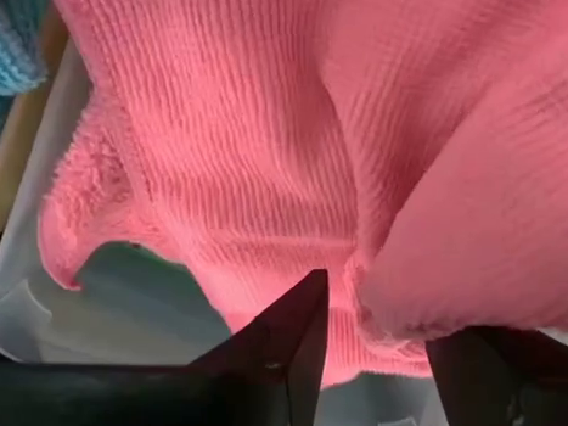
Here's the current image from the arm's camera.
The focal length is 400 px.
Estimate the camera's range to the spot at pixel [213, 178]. Around 10.5 cm.
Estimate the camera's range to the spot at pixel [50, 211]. Around 11.4 cm.
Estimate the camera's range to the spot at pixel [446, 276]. Around 7.5 cm.
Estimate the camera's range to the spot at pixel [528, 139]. Around 6.5 cm.
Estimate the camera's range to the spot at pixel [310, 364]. Around 7.5 cm.
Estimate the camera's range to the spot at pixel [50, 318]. Around 14.4 cm.
